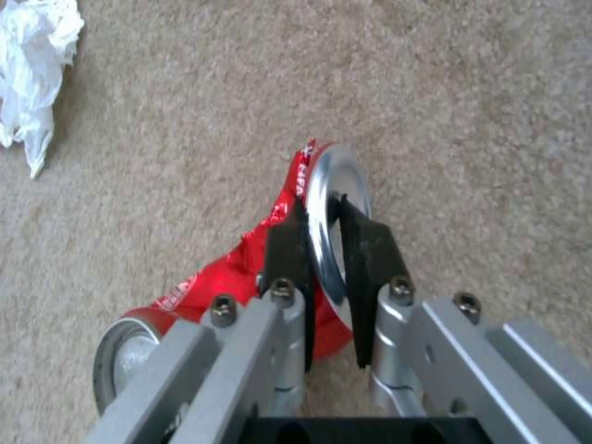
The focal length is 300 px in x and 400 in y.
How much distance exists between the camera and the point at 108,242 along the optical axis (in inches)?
7.43

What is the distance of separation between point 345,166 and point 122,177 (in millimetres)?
150

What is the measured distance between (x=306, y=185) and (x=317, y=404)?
0.08m

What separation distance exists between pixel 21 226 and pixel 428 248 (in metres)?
0.27

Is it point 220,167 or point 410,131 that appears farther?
point 220,167

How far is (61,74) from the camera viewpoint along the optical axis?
194 millimetres

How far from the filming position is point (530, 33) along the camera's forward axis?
0.14 metres

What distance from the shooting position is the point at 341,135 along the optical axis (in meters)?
0.16

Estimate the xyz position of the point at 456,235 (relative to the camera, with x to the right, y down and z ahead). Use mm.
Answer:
(72, 4, 136)

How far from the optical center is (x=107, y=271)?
18.6 centimetres

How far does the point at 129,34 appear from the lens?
0.21 m

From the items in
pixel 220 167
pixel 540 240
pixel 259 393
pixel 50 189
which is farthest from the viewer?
pixel 50 189

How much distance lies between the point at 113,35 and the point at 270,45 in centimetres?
12.4

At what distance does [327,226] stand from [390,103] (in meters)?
0.07

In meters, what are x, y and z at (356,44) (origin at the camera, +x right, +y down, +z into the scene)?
(0.032, -0.073, 0.164)

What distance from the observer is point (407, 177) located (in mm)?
146

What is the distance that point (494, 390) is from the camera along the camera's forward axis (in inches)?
2.04

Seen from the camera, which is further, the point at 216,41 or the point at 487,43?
the point at 216,41

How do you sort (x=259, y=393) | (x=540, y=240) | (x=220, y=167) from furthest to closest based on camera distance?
(x=220, y=167), (x=540, y=240), (x=259, y=393)

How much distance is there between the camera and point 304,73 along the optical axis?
17.0cm

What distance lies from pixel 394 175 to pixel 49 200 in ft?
0.75

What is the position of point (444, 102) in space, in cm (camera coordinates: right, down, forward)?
(7.2, -4.4, 14.6)

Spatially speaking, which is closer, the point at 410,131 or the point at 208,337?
the point at 208,337
